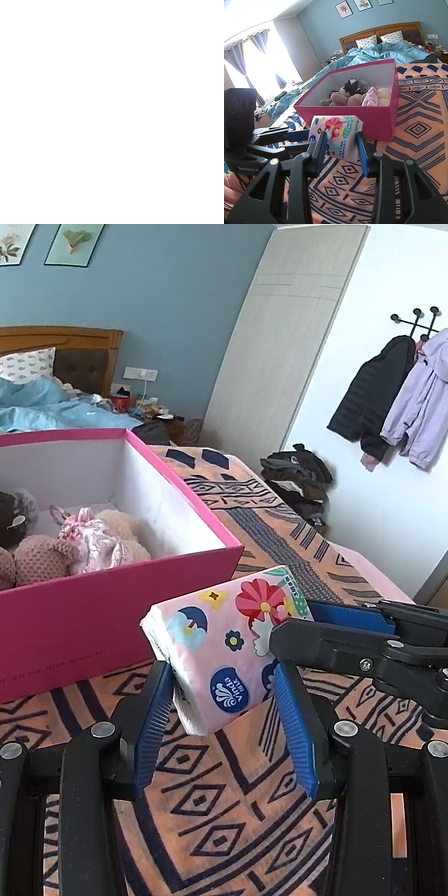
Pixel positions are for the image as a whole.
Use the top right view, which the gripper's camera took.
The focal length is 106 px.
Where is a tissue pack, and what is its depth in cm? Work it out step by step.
Pixel: (336, 134)
Endpoints: (333, 156), (337, 115)
Apparent size = √((337 − 333)² + (156 − 115)²) = 41 px
Physical size ≈ 5.0 cm
Distance = focal length × physical size / apparent size = 106 × 5.0 / 41 = 12.9 cm
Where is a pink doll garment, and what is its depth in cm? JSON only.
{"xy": [371, 98], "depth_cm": 25.4}
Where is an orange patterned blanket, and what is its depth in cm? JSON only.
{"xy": [422, 138], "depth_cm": 17.4}
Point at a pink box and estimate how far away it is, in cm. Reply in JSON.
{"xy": [376, 122], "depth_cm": 18.5}
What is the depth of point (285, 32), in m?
1.893
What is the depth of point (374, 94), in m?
0.268
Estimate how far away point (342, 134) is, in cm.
11.7
